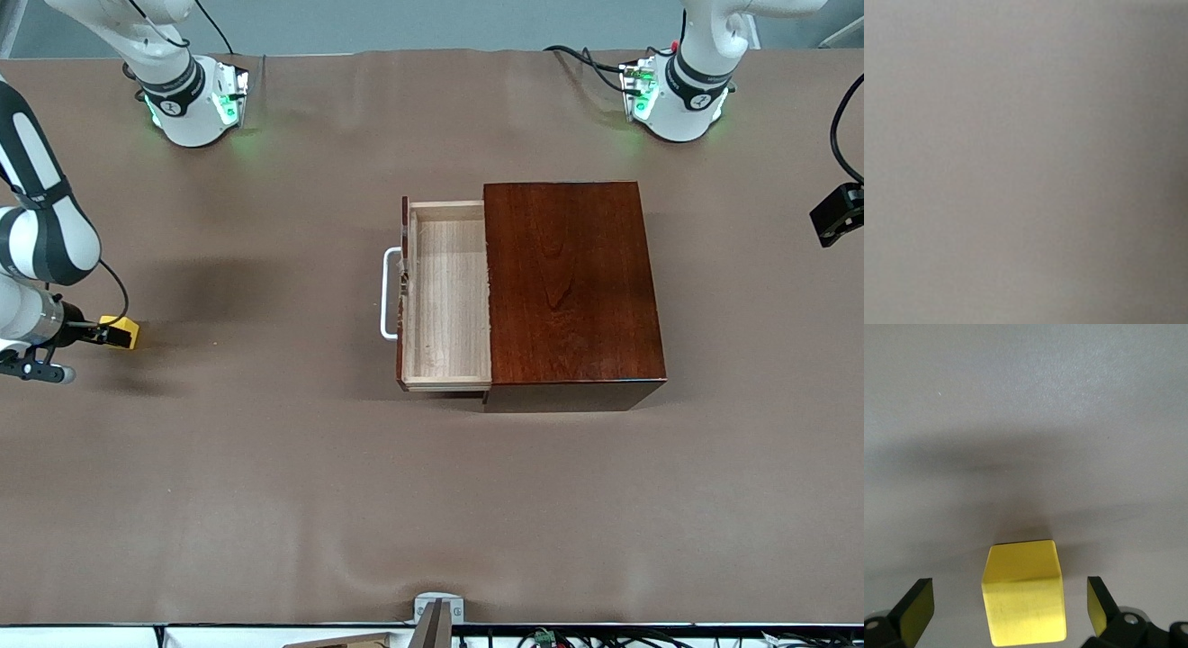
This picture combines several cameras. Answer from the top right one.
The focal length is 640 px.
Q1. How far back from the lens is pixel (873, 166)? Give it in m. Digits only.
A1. 0.685

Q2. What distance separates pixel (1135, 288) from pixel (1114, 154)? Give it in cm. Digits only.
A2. 14.0

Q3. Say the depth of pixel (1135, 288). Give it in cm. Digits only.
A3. 66.0

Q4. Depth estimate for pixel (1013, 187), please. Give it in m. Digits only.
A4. 0.659

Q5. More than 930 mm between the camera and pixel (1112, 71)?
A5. no

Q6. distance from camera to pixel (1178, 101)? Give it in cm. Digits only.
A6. 60.5

